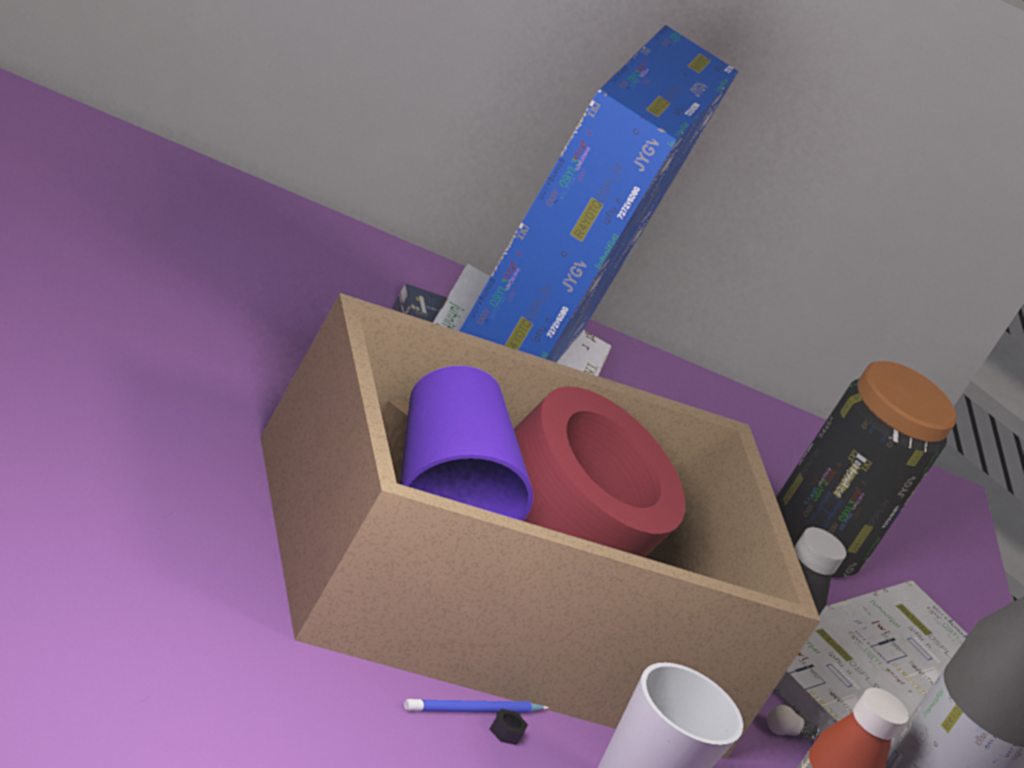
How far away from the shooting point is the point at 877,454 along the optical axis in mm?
2265

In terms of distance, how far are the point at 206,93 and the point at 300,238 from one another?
234 mm

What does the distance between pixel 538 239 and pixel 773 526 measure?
0.790 ft

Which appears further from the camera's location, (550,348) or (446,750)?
(550,348)

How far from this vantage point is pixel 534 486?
6.652ft

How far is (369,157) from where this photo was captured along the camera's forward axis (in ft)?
8.433

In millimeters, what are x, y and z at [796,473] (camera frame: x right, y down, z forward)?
(199, 63, 2317)

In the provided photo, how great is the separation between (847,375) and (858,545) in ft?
1.301

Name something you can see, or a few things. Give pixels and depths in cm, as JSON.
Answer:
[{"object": "nut", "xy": [508, 726], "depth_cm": 198.0}, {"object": "pen", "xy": [470, 706], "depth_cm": 198.6}]

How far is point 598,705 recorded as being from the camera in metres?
2.037

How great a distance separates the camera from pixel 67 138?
7.583ft

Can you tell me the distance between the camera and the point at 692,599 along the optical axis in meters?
1.998

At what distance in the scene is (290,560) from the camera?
201.0 centimetres

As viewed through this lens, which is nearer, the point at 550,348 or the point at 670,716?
the point at 670,716

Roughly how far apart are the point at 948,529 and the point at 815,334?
25.8 cm

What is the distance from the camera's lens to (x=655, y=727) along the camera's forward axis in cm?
192.1

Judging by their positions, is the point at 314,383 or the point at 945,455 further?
the point at 945,455

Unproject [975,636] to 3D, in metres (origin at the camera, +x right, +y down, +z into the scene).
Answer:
(0.274, 0.149, 1.959)
